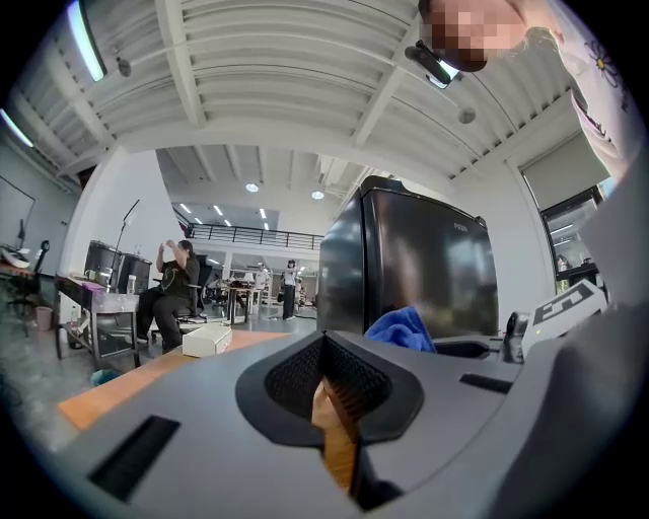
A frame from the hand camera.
Question: Point <337, 294> — depth?
Answer: 34 cm

Question: what depth is point <432, 184> at
Answer: 199 cm

Question: Give the 3D distance separating point <364, 249> and point <338, 268>.
Answer: 12 cm

Question: Is point <339, 157> less than 400 cm away from where the picture was taken?
Answer: yep

Question: What's the range from the camera to point <338, 268>?
Answer: 35 cm

Question: quick q: point <364, 249> farther from cam than point <223, 256>?
Answer: nope

Question: Find the depth of point <361, 156>.
Answer: 166 cm

Question: I'd like to know the distance between point <337, 294> and point <223, 256>.
Answer: 654 cm

